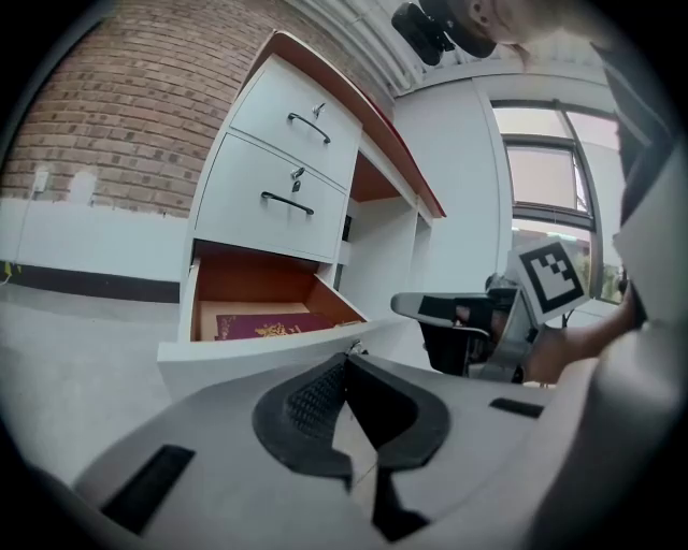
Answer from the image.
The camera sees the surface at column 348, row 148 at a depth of 14.9 in.
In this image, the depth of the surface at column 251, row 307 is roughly 13.7 in.
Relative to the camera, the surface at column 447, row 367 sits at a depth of 5.7 in.
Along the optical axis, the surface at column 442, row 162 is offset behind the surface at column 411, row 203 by 16.9 in.
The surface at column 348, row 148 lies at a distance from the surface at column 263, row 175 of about 10.3 in.
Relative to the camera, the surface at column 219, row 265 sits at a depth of 11.1 in.
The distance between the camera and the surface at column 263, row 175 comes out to 9.9 in.
